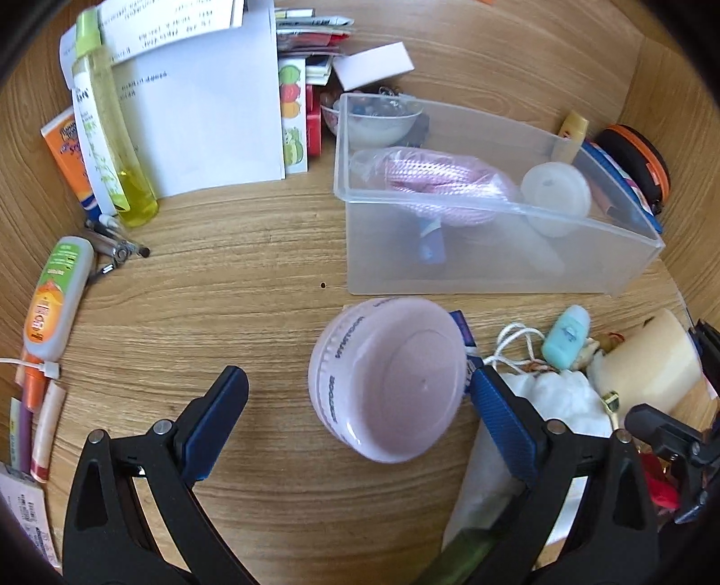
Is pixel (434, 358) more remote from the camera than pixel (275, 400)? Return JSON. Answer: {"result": false}
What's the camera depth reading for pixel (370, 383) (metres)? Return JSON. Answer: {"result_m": 0.08}
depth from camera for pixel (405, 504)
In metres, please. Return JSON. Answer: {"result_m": 0.10}
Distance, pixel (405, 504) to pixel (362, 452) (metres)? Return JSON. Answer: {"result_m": 0.05}
